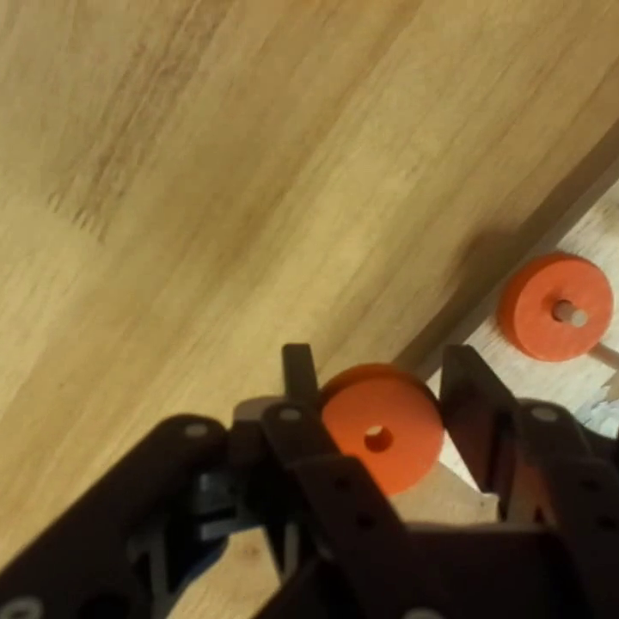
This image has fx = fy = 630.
What gripper opening do I need for the bright orange disc at (560,278)?
about 3.7 centimetres
